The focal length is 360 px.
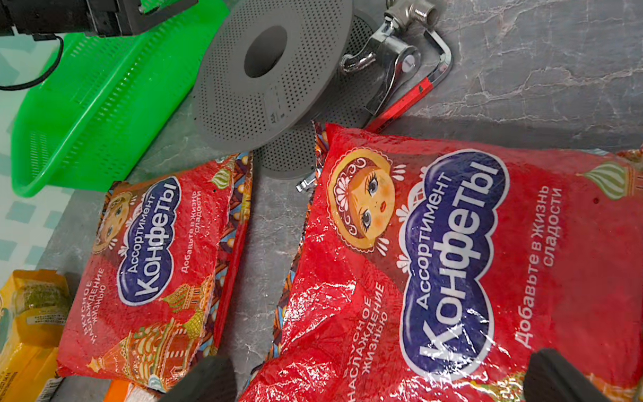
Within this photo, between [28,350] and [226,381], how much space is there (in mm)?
473

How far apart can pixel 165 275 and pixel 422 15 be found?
341mm

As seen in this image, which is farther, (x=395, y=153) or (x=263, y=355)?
(x=263, y=355)

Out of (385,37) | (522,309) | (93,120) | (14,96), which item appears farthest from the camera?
(14,96)

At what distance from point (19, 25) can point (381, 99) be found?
33.9 cm

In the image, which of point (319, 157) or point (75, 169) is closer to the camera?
point (319, 157)

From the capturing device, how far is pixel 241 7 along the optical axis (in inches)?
15.96

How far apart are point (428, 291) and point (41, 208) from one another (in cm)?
73.8

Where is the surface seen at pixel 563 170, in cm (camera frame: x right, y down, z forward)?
(13.3, -1.5, 17.7)

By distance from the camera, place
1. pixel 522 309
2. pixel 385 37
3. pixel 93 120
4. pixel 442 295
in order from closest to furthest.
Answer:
pixel 522 309 < pixel 442 295 < pixel 385 37 < pixel 93 120

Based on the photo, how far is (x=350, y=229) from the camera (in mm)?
263

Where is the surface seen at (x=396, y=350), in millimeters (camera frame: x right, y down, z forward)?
(45, 81, 207)

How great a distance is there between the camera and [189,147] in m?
0.51

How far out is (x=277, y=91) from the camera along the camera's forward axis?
12.62 inches

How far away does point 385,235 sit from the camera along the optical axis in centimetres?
22.9

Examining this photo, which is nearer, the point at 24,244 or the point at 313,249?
the point at 313,249

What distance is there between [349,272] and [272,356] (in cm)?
9.3

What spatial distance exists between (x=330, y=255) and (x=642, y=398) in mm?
197

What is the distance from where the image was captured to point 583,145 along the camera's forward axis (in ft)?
0.69

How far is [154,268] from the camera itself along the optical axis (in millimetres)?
398

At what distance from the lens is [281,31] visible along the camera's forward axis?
14.04 inches

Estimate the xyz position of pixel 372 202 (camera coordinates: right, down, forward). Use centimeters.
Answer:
(3.6, 0.0, 24.1)

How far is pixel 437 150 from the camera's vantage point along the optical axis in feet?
0.73
